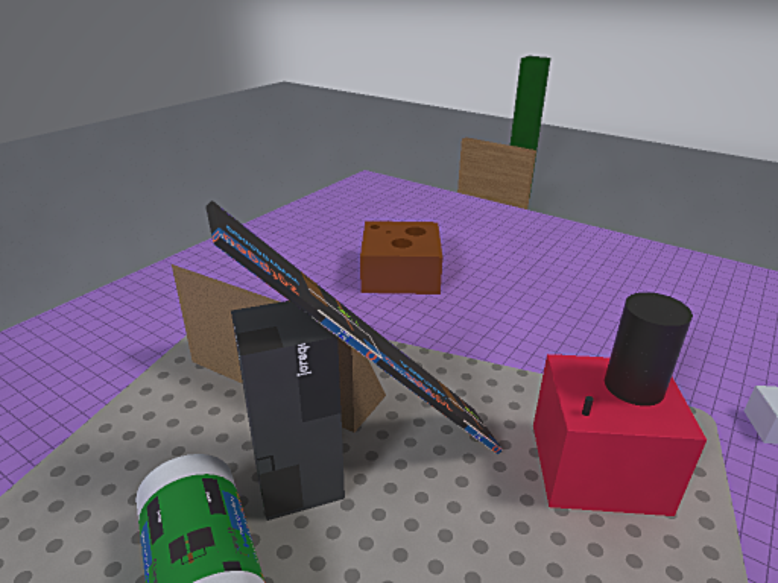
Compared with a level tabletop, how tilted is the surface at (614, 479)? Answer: 90 deg
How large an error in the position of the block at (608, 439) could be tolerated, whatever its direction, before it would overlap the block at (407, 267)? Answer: 185 millimetres
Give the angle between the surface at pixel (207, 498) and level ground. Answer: 22 deg
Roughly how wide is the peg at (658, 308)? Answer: 34 millimetres
